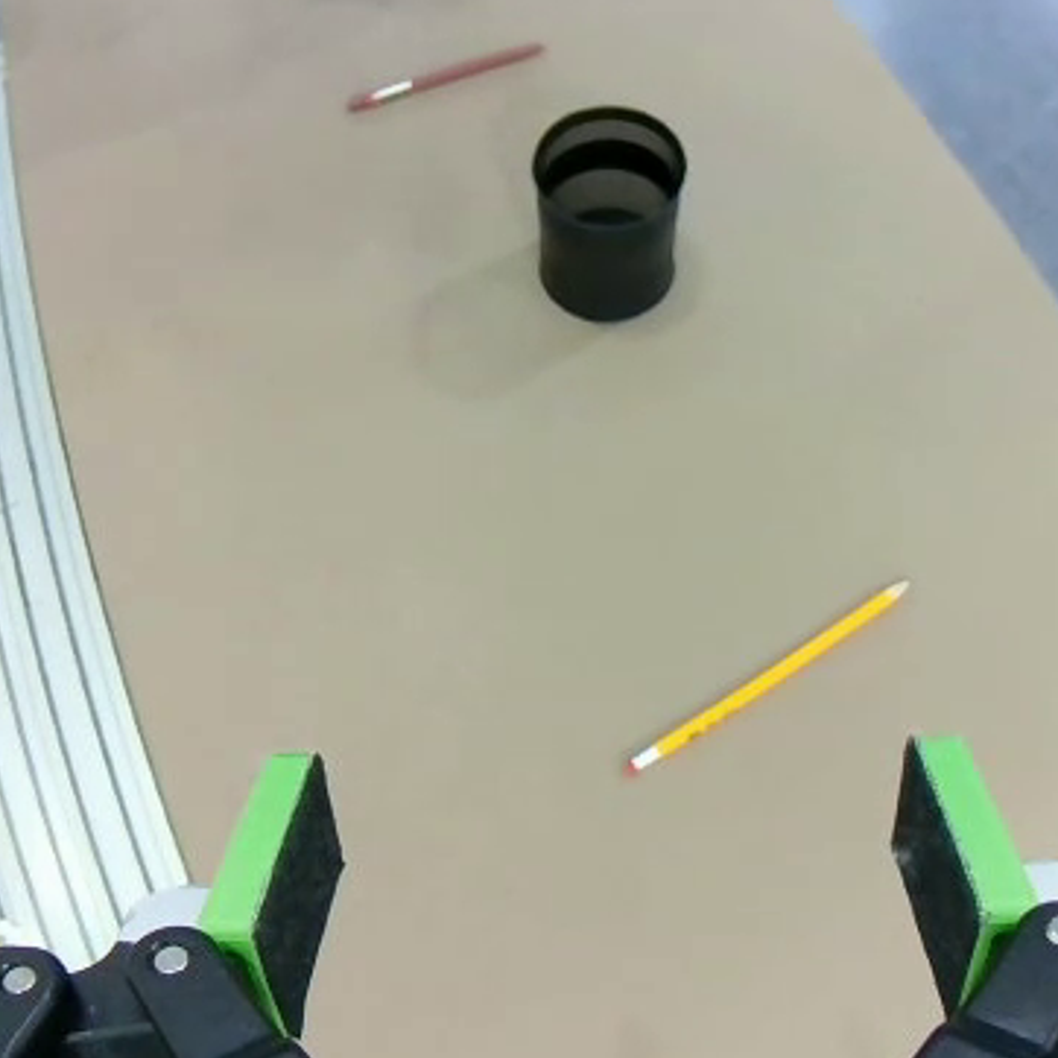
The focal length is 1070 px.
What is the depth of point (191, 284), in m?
0.636
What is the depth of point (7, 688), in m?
0.670
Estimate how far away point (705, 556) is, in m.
0.569
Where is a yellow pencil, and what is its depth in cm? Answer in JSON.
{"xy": [887, 597], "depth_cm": 55.6}
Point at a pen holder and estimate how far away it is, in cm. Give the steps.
Pixel: (609, 165)
Edges: (609, 109), (609, 320)
Size in pixels = 320 - 109 = 211 px
True size ≈ 12.1 cm
Depth = focal length × true size / size in pixels = 1070 × 12.1 / 211 = 61.4 cm
